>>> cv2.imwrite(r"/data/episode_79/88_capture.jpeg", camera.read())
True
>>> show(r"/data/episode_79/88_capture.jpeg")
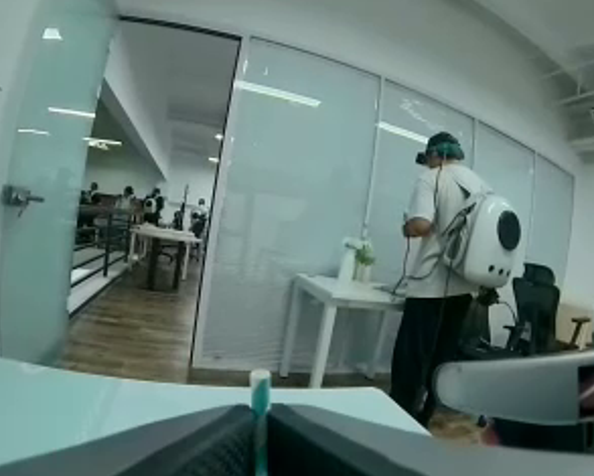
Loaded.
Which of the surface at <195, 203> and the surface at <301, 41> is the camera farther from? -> surface at <195, 203>
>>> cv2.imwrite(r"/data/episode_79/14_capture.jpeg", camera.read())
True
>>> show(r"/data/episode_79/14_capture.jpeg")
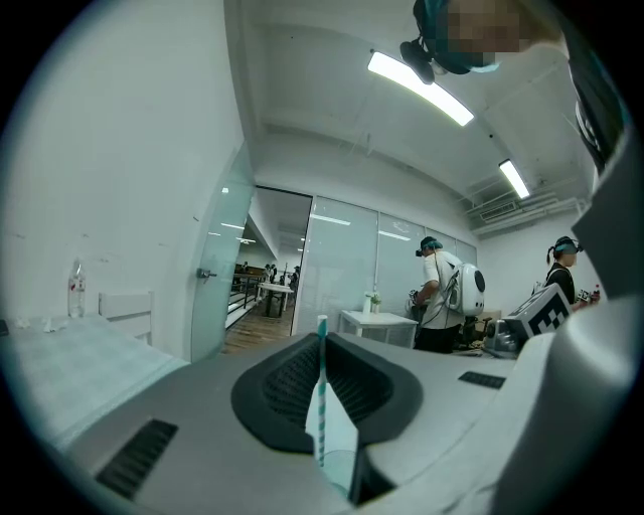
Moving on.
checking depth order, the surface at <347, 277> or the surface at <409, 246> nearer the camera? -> surface at <347, 277>
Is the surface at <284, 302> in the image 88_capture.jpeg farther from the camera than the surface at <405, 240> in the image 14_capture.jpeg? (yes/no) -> no
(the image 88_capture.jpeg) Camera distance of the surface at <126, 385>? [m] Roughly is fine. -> 0.4
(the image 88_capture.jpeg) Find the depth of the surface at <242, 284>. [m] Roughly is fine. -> 1.9
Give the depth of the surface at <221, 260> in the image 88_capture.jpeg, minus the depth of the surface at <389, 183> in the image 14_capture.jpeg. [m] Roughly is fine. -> -0.6
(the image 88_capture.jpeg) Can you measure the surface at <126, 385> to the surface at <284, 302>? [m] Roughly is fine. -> 1.7
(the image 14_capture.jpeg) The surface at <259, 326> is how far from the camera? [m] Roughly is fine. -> 2.7
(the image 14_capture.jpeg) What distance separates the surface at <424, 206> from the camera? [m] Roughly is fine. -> 2.6
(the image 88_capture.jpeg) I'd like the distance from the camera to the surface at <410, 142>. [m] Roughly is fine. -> 2.3
